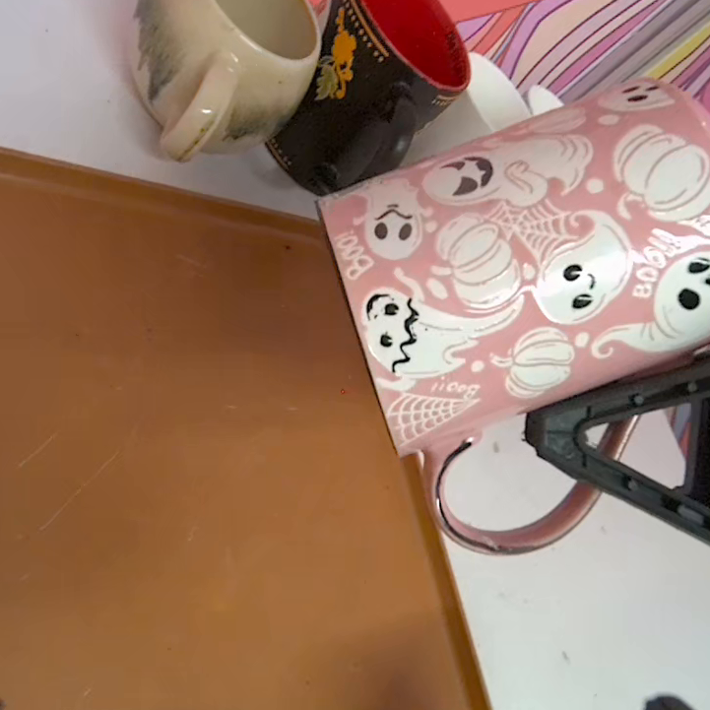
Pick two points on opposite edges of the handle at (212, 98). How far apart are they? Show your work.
Real size ≈ 5.6 cm
Opposite edges: (174, 158), (237, 61)
Size in the image = sqrt((237 - 174)^2 + (158 - 61)^2) = 116 px
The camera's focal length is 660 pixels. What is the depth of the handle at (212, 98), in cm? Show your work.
Depth = focal length * real size / size in the image = 660 * 5.6 / 116 = 31.9 cm
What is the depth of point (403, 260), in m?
0.193
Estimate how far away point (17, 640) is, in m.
0.241
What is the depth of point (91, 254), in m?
0.327
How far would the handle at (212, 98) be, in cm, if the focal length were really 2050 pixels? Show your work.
Depth = focal length * real size / size in the image = 2050 * 5.6 / 116 = 99.0 cm
